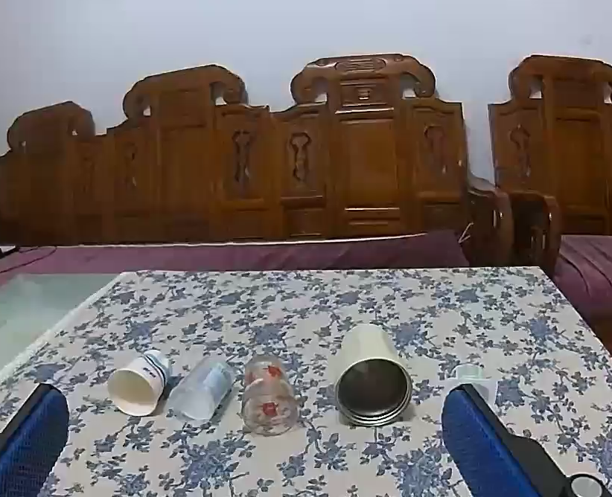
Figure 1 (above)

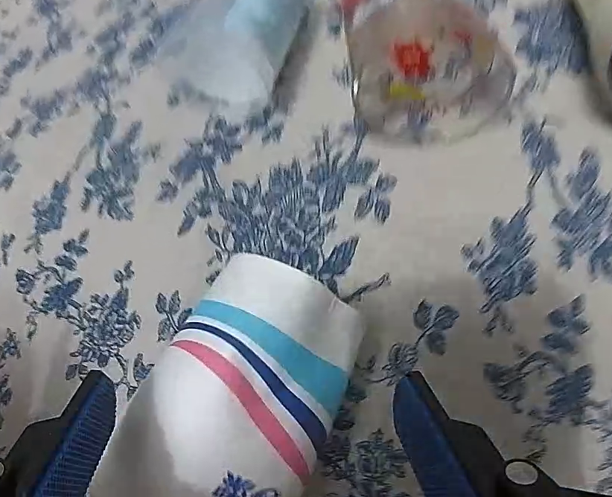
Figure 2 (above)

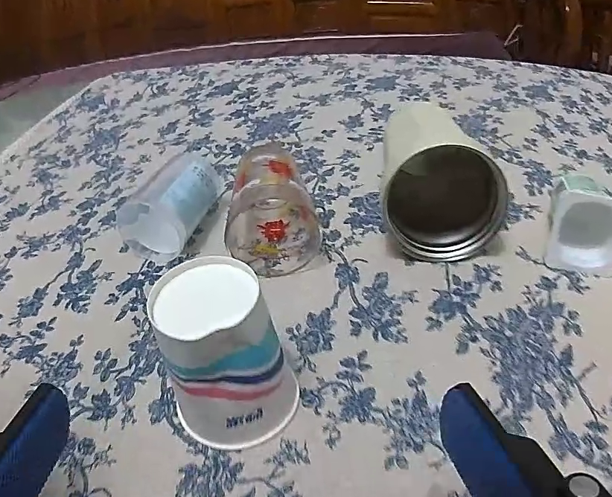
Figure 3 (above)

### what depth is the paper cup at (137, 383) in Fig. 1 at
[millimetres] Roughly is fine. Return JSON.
{"value_mm": 534}

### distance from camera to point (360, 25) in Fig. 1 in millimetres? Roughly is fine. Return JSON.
{"value_mm": 1540}

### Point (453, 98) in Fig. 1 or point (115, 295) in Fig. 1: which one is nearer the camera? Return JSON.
{"value": "point (115, 295) in Fig. 1"}

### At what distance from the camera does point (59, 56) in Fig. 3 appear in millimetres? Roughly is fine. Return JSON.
{"value_mm": 1481}

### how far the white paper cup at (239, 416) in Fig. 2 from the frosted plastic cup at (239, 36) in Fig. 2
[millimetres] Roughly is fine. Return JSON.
{"value_mm": 150}

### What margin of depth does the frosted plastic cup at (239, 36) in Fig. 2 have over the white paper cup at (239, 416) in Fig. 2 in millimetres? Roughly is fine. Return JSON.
{"value_mm": 66}

